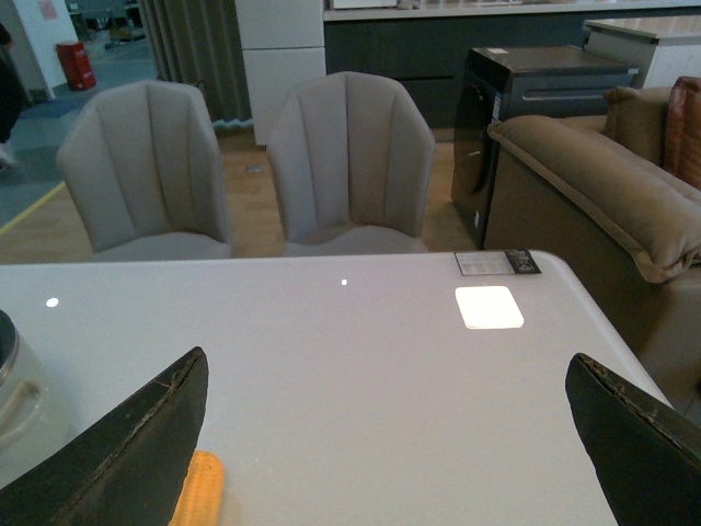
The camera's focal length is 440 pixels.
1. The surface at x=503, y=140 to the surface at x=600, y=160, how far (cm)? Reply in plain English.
Best guess: 54 centimetres.
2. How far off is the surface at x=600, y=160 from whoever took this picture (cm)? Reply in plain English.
Looks like 117 centimetres.
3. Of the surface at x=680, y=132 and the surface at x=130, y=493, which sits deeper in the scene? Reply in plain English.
The surface at x=680, y=132 is more distant.
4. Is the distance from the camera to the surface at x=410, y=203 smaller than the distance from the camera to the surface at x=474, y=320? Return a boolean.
false
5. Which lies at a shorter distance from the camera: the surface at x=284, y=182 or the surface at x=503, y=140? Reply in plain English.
It's the surface at x=284, y=182.
